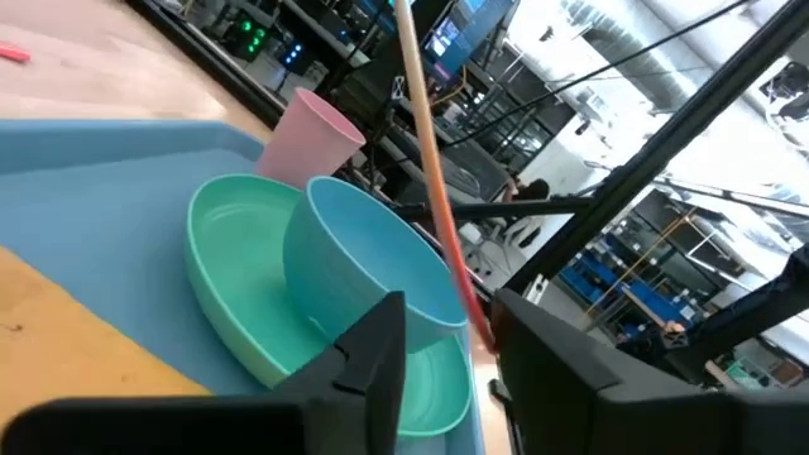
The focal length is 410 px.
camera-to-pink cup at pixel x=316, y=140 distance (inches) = 14.9
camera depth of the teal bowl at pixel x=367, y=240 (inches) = 14.3
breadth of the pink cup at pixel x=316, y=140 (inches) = 2.7
